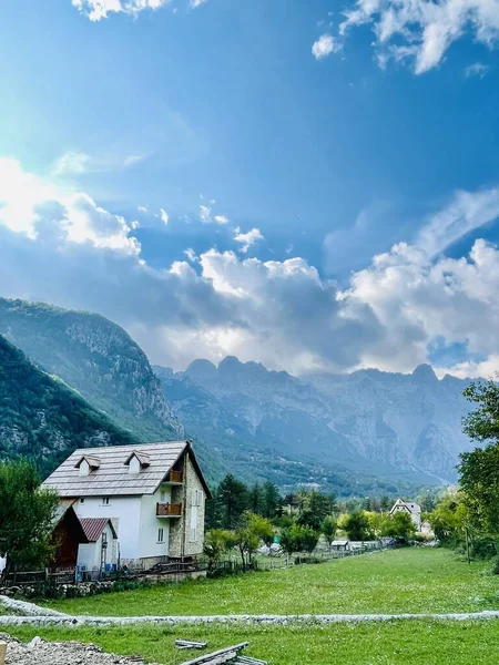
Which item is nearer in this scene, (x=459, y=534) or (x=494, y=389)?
(x=494, y=389)

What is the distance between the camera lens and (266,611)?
23.4m

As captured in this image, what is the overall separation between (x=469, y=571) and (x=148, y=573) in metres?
29.6

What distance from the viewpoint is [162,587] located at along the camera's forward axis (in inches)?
1377

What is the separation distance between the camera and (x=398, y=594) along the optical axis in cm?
2978

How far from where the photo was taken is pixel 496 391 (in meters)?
35.2

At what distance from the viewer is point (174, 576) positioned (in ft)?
126

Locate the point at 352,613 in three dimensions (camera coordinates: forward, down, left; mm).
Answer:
(22375, 11707, -4272)

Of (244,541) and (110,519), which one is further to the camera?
(244,541)

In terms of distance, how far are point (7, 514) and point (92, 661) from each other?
1816 cm

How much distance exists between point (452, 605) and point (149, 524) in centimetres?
2464

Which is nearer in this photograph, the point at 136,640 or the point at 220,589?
the point at 136,640

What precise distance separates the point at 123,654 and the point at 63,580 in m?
19.7

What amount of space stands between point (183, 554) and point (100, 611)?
21.5m

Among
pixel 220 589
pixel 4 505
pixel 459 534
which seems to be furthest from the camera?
pixel 459 534

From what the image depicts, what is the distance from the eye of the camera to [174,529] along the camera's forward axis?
4538cm

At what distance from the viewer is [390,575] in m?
44.8

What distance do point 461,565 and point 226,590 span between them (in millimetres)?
33337

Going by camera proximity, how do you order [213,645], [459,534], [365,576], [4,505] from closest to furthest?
[213,645] → [4,505] → [365,576] → [459,534]

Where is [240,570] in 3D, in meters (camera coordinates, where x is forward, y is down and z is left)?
(48.19, 21.33, 0.85)

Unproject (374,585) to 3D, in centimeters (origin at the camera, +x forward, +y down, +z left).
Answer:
(3609, 1702, -838)

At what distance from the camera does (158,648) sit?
597 inches

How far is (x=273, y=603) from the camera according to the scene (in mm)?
26438
